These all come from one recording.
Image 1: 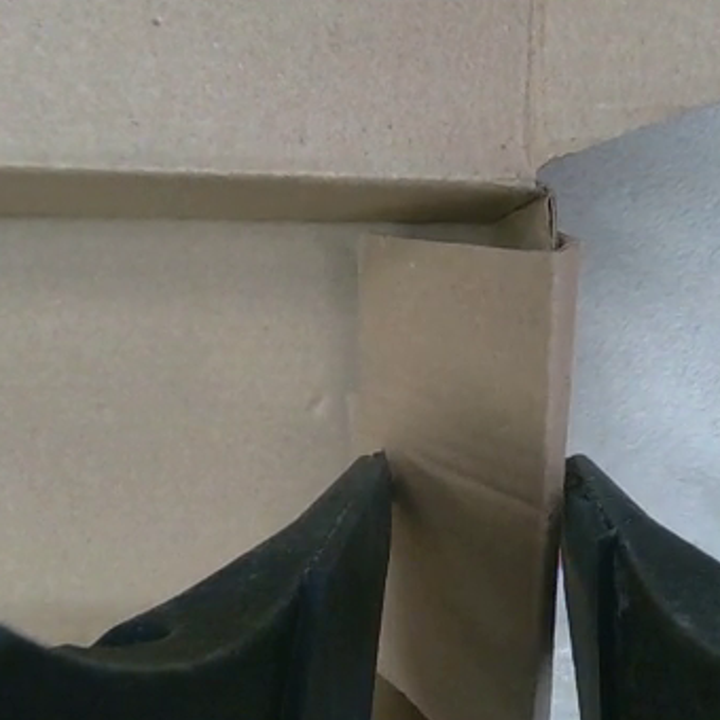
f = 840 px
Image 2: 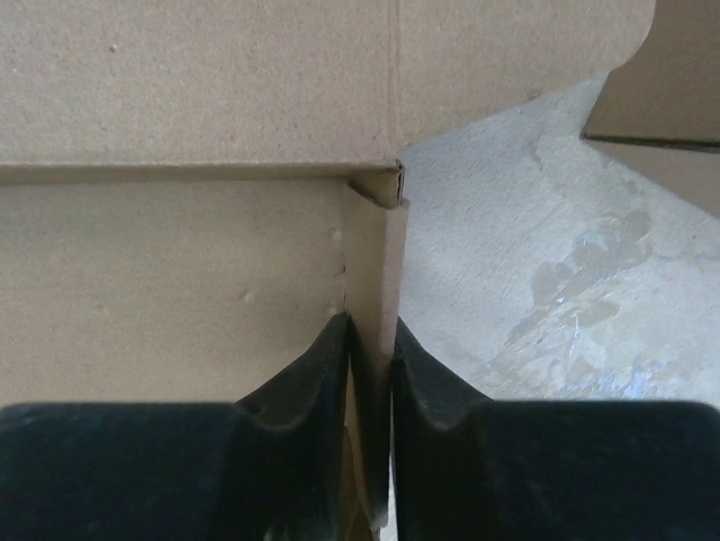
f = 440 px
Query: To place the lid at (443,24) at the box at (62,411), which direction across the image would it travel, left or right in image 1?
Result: left
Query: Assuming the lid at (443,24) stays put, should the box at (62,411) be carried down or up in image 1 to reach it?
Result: up
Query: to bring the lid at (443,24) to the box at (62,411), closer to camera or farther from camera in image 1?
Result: farther
